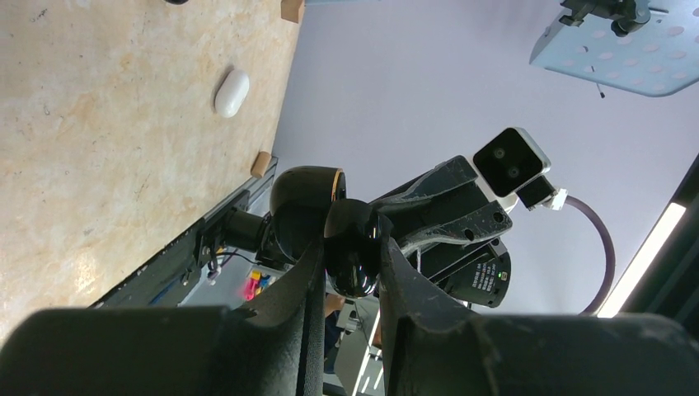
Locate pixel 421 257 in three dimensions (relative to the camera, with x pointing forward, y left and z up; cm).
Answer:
(24.3, -4.5, -4.1)

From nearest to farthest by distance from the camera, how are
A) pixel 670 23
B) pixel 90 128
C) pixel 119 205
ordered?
1. pixel 90 128
2. pixel 119 205
3. pixel 670 23

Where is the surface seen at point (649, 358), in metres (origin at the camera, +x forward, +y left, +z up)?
(0.031, -0.026, -0.014)

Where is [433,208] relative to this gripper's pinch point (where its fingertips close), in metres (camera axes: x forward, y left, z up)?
(0.083, -0.051, 0.013)

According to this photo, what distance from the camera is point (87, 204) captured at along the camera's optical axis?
265 mm

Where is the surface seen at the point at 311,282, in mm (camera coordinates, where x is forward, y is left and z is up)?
(95, 12, -23)

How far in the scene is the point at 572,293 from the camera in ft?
3.002

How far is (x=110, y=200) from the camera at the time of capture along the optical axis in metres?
0.290

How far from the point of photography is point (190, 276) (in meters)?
0.516

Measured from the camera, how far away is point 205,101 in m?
0.406

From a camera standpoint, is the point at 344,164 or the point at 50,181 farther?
the point at 344,164

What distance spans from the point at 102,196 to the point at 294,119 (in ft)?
1.931

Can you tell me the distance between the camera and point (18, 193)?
0.677 feet

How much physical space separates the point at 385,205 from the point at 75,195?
0.740 feet

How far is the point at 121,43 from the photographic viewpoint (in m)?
0.249

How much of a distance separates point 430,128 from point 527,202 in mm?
571

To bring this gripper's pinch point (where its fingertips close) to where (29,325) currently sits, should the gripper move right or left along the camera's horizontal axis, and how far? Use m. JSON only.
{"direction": "left", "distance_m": 0.030}

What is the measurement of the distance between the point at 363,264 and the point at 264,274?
37.31 inches

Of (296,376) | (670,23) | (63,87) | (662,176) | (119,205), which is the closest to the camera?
(296,376)

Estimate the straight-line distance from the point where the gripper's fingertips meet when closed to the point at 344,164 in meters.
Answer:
0.721

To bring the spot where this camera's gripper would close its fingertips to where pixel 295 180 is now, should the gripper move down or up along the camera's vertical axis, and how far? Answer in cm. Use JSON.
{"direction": "up", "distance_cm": 2.6}

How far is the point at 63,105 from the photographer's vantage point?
0.218 meters

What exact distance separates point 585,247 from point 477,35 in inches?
22.48

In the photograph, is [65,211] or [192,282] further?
[192,282]

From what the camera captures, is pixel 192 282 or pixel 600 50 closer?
pixel 192 282

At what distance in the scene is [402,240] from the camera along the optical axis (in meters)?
0.183

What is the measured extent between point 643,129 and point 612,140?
65 mm
